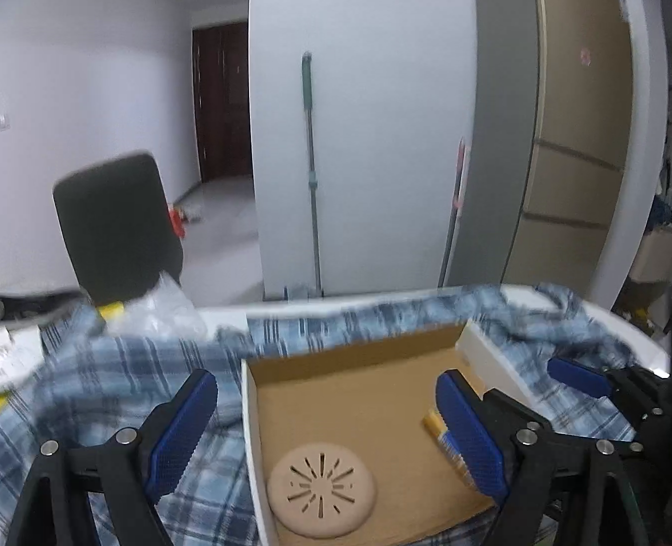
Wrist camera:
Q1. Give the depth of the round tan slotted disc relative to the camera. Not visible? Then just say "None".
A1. 18.0 cm

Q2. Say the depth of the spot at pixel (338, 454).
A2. 20.9 cm

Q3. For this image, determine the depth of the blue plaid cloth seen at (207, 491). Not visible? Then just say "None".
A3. 18.3 cm

